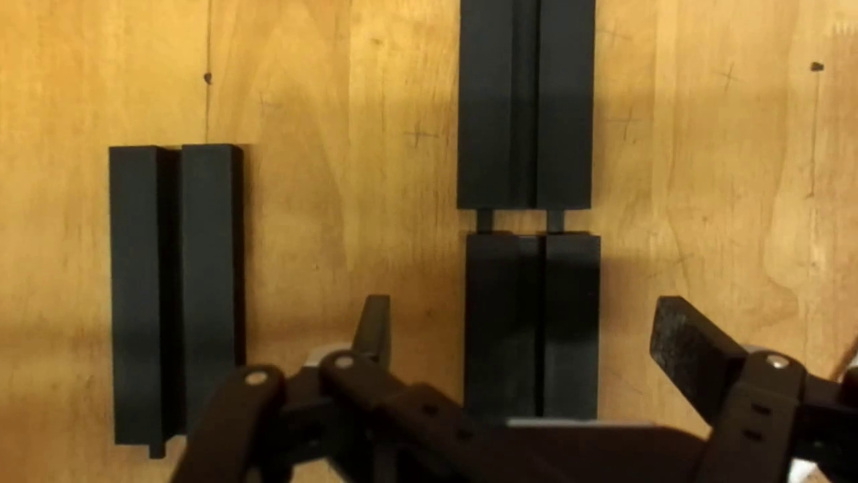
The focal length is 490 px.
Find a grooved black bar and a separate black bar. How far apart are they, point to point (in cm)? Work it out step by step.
Grooved black bar: pixel (212, 206), depth ≈ 24.6 cm
Separate black bar: pixel (570, 316), depth ≈ 23.3 cm
Offset in the image plane ≈ 18.3 cm
Depth offset = 24.6 − 23.3 = 1.3 cm
Straight-line distance = √(offset in the image plane² + depth offset²) = √(18.3² + 1.3²) = 18.3 cm
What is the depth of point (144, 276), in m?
0.248
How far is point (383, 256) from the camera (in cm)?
25.4
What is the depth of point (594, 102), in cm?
24.5
